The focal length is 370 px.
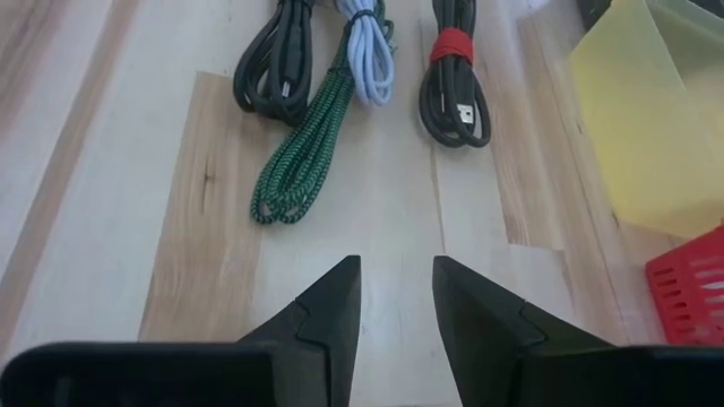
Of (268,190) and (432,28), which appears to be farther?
(432,28)

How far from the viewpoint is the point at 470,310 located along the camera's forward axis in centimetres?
7.9

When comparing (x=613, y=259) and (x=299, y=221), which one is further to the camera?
(x=613, y=259)

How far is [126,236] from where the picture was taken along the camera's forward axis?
0.143 metres

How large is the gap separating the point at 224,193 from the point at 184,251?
0.099ft

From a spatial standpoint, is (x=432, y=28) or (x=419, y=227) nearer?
(x=419, y=227)

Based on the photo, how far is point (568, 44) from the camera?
13.28 inches

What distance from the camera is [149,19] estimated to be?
0.185m

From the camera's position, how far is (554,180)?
25.3 centimetres

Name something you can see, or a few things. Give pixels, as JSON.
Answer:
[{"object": "red tie", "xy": [453, 45]}]

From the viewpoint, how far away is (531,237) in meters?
0.222

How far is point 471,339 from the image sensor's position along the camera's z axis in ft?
0.259

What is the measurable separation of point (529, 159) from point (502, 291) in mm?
196

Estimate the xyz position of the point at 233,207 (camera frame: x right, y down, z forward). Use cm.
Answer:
(-5.7, 0.1, 16.3)

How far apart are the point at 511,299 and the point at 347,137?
14.3 centimetres

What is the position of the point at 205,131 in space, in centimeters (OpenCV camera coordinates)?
(-7.4, -3.5, 17.2)

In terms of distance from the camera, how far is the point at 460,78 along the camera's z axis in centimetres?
22.5

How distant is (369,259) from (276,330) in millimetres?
116
